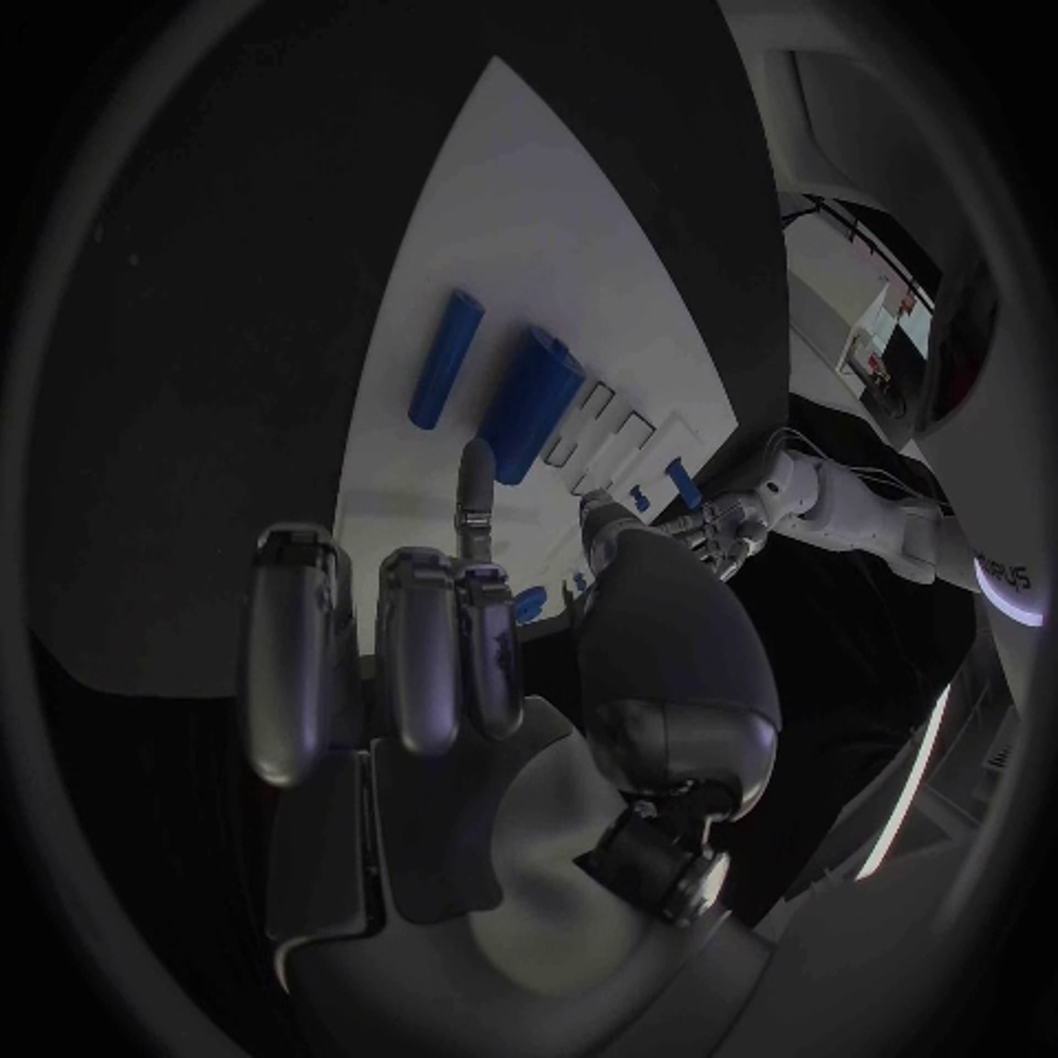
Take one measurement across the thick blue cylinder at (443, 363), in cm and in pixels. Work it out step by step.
Actual span ≈ 5.0 cm
Endpoints: (418, 427), (470, 296)
Apparent span = √((470 − 418)² + (427 − 296)²) = 141 px
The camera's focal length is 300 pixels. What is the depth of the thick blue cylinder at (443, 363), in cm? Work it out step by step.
Depth = focal length × actual span ÷ apparent span = 300 × 5.0 ÷ 141 = 10.6 cm
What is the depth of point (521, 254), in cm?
10.5
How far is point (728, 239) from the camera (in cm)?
13.1
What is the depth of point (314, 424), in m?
0.115
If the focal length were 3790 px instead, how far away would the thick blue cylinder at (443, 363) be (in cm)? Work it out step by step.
Depth = focal length × actual span ÷ apparent span = 3790 × 5.0 ÷ 141 = 134.4 cm
